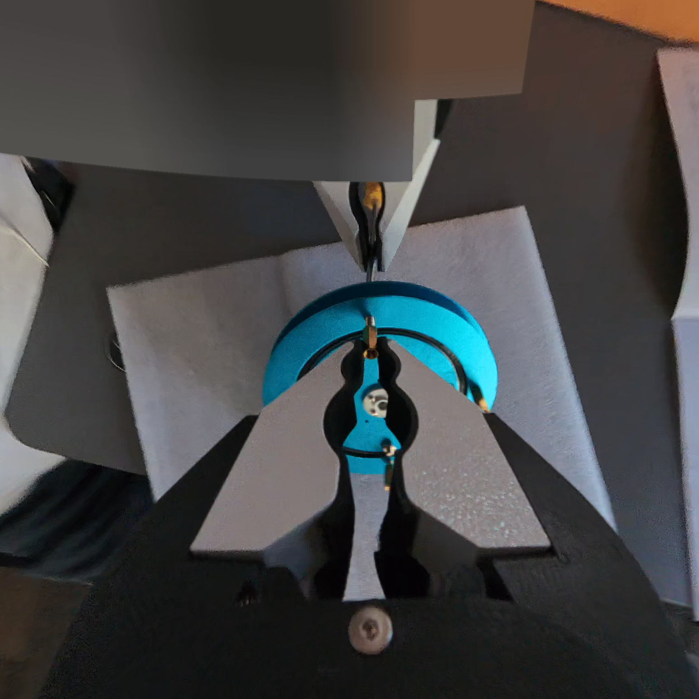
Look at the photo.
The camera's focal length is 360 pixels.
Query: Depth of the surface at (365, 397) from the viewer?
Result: The surface at (365, 397) sits about 7.2 inches away.
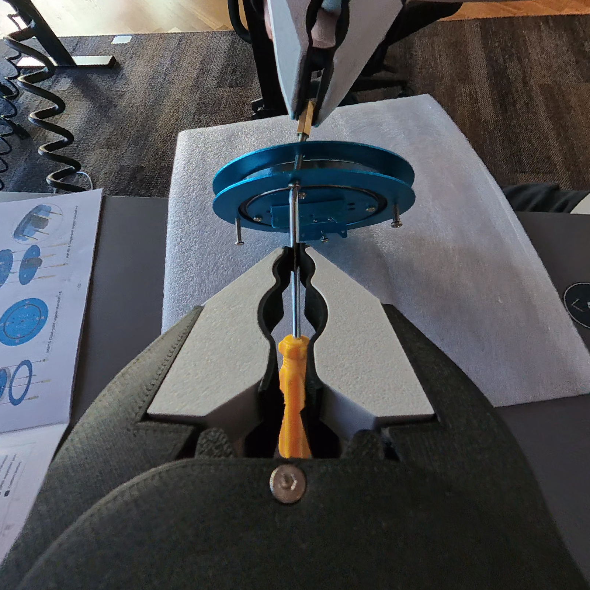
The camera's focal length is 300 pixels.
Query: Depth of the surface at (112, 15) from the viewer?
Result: The surface at (112, 15) sits about 68.3 inches away.
